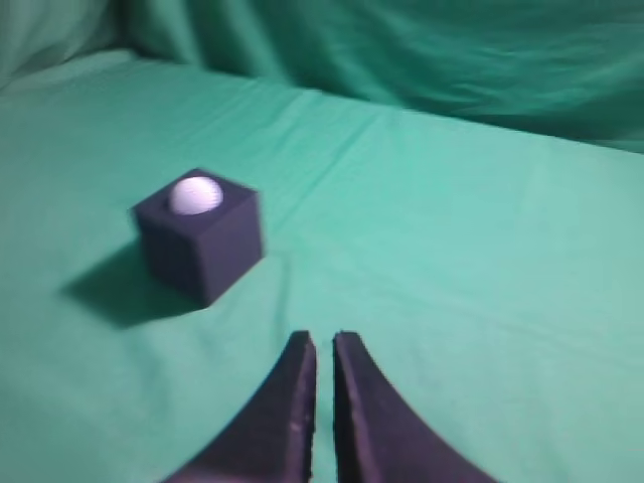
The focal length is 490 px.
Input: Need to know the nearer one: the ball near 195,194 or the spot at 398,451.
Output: spot at 398,451
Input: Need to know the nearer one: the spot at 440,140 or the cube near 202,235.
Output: cube near 202,235
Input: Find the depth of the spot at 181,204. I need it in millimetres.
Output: 416
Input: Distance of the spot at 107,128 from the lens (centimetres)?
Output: 74
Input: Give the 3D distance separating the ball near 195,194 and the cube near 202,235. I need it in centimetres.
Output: 4
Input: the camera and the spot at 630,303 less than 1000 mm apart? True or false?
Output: True
